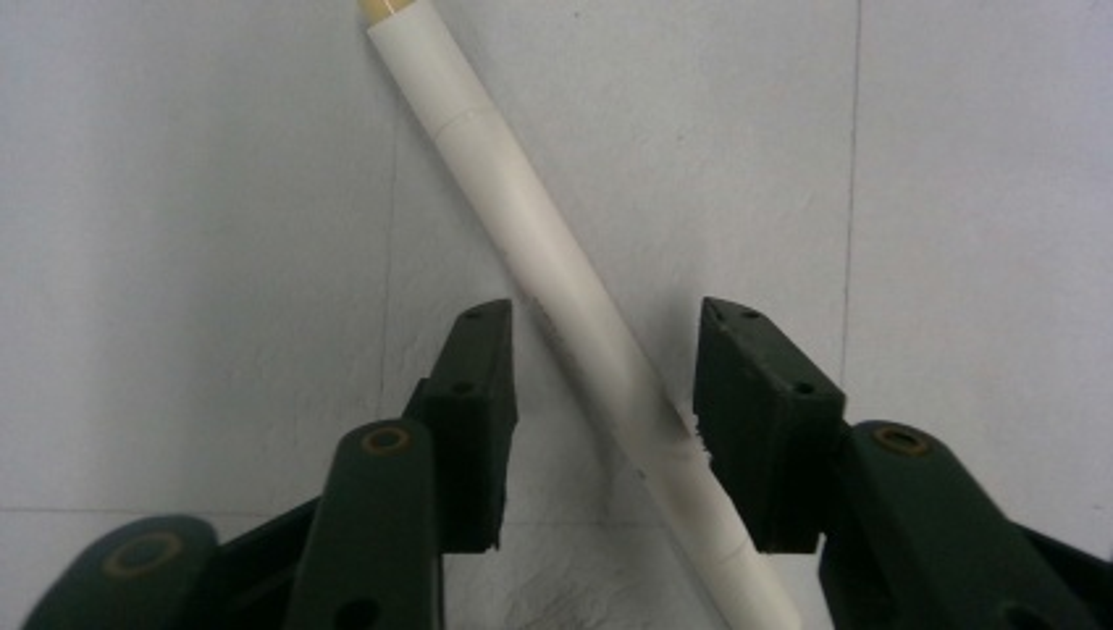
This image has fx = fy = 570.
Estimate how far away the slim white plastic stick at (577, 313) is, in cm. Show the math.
Actual span ≈ 1.2 cm
Edge pixels: (552, 329), (608, 295)
Span in pixels = √((608 − 552)² + (329 − 295)²) = 66 px
Depth = focal length × actual span ÷ span in pixels = 570 × 1.2 ÷ 66 = 10.4 cm
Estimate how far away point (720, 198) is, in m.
0.114
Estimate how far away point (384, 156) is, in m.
0.107
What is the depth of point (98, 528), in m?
0.104
